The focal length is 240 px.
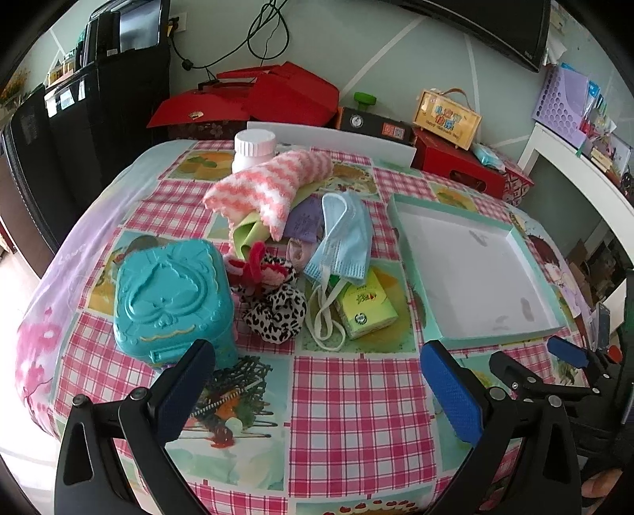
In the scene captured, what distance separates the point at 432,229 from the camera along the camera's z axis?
342 millimetres

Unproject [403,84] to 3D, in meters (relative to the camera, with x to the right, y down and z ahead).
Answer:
(0.291, -0.628, 0.593)

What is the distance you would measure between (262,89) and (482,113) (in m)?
0.792

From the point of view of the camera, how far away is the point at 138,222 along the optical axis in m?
0.260

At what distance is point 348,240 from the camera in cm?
20.6

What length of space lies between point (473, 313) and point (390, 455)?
193 mm

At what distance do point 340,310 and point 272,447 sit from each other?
5.28 inches

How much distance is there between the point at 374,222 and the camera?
0.332 meters

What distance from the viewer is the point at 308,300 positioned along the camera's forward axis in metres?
0.227

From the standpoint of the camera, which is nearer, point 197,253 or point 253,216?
point 197,253

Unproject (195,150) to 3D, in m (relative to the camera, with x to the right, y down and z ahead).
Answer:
(-0.245, -0.248, 0.405)

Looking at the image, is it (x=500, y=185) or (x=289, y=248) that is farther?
(x=500, y=185)

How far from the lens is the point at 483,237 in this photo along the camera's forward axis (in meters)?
0.359

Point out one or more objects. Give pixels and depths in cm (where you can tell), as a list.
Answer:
- leopard scrunchie [277,313]: 19.6 cm
- empty teal tray [412,254]: 25.6 cm
- white bottle [254,149]: 24.2 cm
- teal plastic case [172,301]: 12.1 cm
- red fuzzy hair tie [258,266]
- blue face mask [345,242]: 20.6 cm

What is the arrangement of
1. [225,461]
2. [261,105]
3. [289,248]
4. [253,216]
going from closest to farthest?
[225,461], [253,216], [289,248], [261,105]

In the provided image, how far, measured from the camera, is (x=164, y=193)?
0.307 metres

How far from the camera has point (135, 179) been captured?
32.4 centimetres

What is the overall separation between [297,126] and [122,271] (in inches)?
19.19
